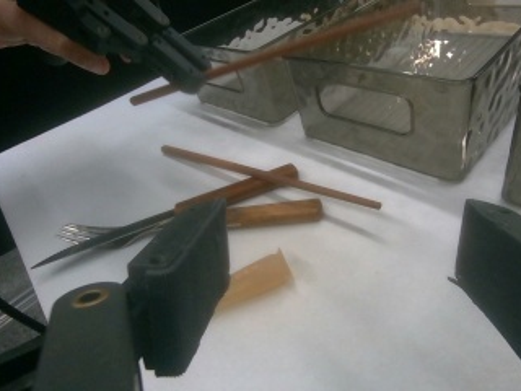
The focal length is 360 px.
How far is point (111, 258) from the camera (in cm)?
26.0
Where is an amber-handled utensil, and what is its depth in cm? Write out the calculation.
Position in the image: (254, 277)
Edges: (242, 268), (256, 296)
Span in pixels = √((256 - 242)² + (296 - 268)²) = 31 px
True span ≈ 1.9 cm
Depth = focal length · true span / span in pixels = 360 · 1.9 / 31 = 22.1 cm
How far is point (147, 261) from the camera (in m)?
0.068
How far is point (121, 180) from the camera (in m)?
0.339
